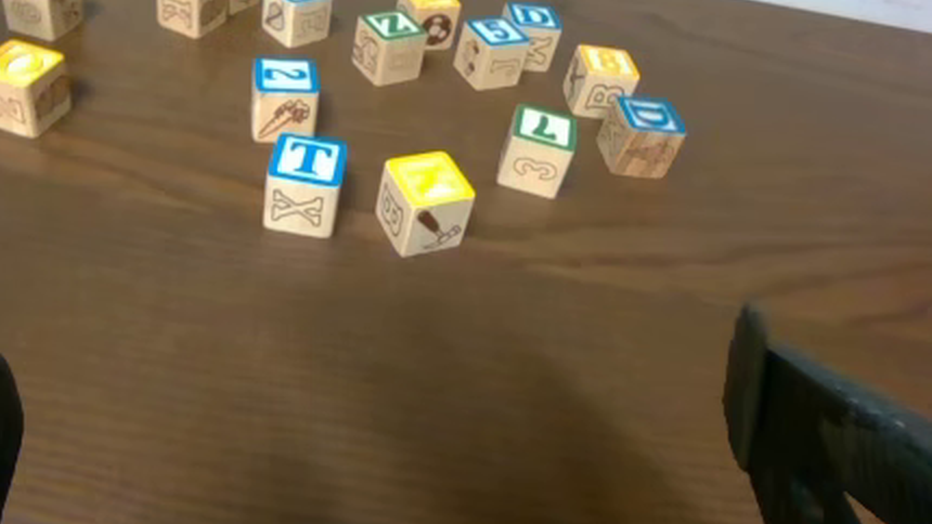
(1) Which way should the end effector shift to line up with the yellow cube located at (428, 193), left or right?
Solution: Right.
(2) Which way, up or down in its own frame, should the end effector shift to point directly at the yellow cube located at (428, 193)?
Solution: Down.
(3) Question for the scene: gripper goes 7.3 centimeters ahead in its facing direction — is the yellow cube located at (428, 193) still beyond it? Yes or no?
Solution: Yes.
